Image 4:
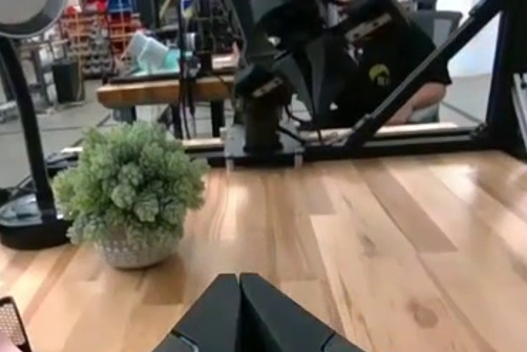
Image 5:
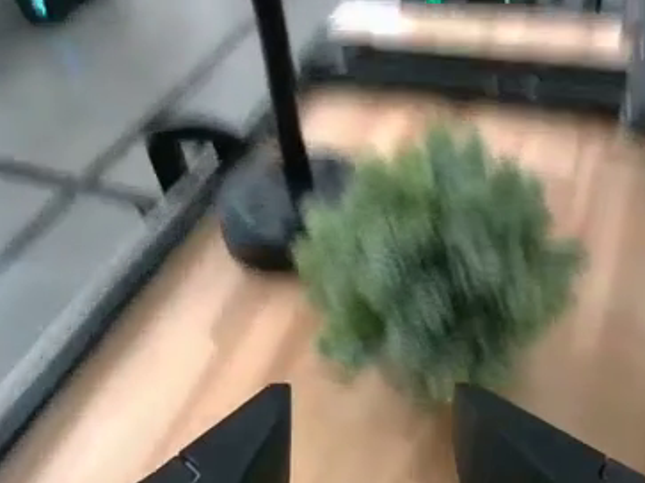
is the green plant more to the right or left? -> Right.
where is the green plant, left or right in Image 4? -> Left.
